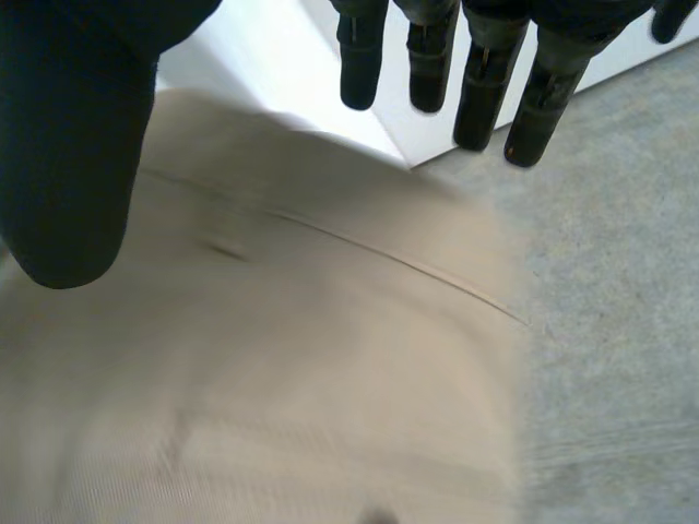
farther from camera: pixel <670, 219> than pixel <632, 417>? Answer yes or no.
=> Yes
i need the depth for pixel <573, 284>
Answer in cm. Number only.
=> 60.6
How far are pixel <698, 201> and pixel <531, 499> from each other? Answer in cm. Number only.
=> 44.9
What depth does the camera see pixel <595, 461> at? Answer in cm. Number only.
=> 49.3
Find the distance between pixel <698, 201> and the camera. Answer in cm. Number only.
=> 57.5
